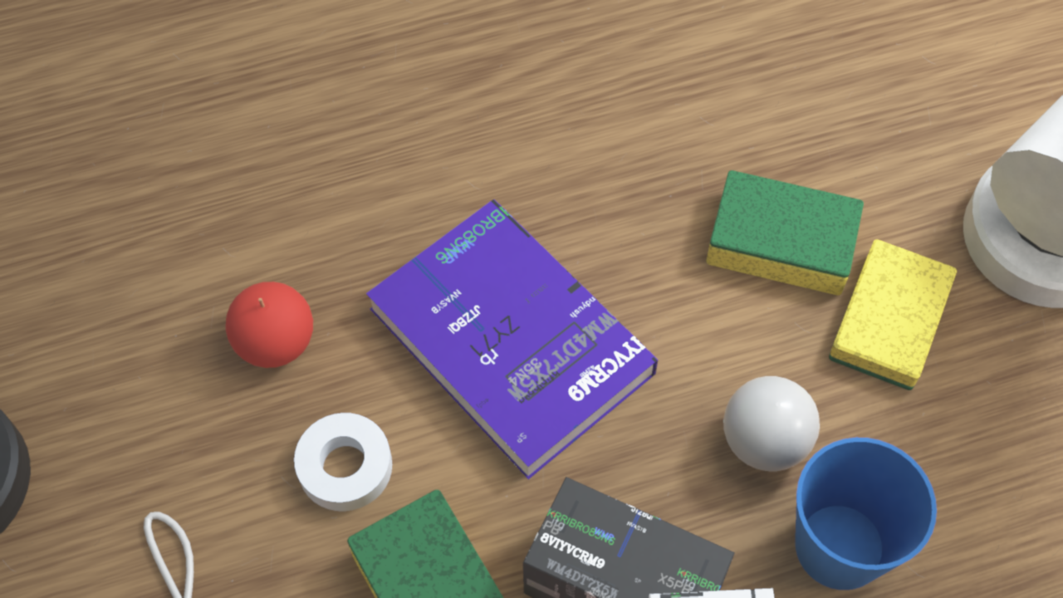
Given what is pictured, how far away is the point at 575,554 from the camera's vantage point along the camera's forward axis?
0.916 metres

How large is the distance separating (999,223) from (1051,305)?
0.073m

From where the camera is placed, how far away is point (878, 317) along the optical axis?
1048 millimetres

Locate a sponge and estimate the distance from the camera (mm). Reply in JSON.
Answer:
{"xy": [893, 315], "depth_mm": 1049}

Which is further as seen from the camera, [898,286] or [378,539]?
[898,286]

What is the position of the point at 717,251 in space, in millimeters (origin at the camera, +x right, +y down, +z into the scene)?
(141, -36, 1075)

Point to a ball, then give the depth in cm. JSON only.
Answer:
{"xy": [771, 423], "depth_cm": 96.7}

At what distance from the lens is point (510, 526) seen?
1000 mm

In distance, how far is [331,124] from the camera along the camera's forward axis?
116.1 cm

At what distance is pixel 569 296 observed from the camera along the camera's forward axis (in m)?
1.057

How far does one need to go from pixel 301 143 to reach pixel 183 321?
17.9 cm

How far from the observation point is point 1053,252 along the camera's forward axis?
1024 millimetres

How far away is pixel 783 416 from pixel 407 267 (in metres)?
0.302

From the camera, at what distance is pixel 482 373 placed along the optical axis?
3.371ft

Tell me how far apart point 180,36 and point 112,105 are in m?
0.085

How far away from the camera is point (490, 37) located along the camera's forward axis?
1.203 meters

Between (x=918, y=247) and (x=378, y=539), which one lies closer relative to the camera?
(x=378, y=539)

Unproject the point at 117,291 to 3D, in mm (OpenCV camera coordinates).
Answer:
(-318, -5, 1090)

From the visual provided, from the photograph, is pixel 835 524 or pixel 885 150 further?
pixel 885 150
